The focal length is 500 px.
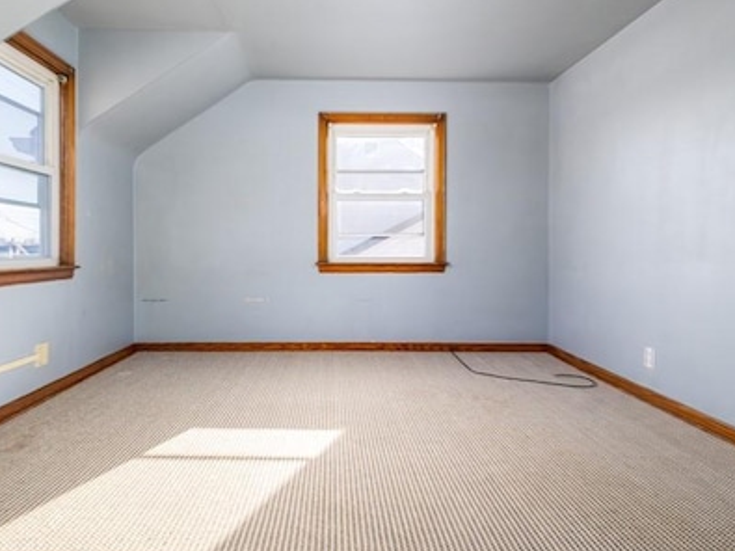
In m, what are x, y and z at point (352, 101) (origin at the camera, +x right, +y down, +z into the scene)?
(-0.14, -1.48, 4.14)

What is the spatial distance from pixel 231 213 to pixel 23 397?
207 cm

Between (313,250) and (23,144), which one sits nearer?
(23,144)

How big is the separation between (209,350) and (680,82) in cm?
369

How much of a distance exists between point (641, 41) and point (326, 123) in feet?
7.54

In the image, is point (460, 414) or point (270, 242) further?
point (270, 242)

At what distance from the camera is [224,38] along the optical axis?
314 cm

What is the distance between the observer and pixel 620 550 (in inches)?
58.0

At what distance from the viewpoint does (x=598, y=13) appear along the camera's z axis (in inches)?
116

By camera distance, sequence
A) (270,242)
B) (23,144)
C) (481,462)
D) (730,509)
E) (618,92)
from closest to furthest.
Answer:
(730,509) → (481,462) → (23,144) → (618,92) → (270,242)

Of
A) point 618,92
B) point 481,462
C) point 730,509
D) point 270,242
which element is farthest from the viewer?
point 270,242

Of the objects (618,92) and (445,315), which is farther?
(445,315)

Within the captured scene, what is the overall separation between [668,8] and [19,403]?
159 inches

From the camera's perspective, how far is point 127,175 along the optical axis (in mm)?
3886

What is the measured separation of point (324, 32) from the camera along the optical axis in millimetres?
3137

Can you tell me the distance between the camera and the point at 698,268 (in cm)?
257

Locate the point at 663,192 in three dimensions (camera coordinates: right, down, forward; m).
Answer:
(1.62, -0.46, 2.83)

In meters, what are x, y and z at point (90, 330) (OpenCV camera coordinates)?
(-1.91, 0.37, 3.30)

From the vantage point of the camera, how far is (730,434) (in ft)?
7.72

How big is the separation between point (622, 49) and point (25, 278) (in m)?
3.77

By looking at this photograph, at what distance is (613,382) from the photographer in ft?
10.8

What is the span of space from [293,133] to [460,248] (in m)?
1.73

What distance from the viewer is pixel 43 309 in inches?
107
